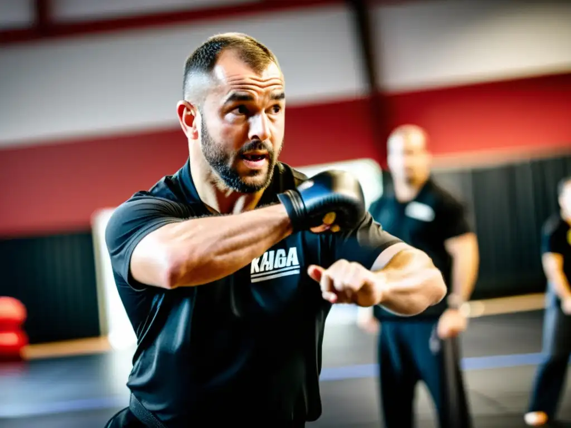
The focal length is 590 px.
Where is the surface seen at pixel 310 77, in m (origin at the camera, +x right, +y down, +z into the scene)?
(0.30, -1.68, 7.23)

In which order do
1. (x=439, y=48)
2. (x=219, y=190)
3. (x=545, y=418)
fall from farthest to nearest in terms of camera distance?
(x=439, y=48) > (x=545, y=418) > (x=219, y=190)

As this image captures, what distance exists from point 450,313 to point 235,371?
157 cm

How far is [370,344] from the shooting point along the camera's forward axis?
6258 millimetres

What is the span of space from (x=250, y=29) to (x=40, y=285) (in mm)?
4109

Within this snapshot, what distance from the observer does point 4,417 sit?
4.40 metres

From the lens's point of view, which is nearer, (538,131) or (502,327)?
(502,327)

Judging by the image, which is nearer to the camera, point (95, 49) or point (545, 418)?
point (545, 418)

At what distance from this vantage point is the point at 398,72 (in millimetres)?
7555

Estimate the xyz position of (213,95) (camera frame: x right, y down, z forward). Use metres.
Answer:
(-0.14, -0.23, 1.15)

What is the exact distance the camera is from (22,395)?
5.11 metres

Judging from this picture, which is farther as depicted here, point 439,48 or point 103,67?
point 439,48

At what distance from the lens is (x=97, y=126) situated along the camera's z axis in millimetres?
6602

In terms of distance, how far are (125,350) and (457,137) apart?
16.9ft

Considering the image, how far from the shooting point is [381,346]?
106 inches

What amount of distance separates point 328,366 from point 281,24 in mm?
4128

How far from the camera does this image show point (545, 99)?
24.7 feet

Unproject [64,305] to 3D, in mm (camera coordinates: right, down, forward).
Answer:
(-2776, 1148, 7426)

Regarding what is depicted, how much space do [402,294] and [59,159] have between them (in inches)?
263

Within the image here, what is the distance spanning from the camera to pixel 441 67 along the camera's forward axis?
7.51 meters

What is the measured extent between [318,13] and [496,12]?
2277mm

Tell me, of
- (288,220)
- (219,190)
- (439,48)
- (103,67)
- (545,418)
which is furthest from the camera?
(439,48)

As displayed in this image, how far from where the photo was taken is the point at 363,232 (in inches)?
52.6
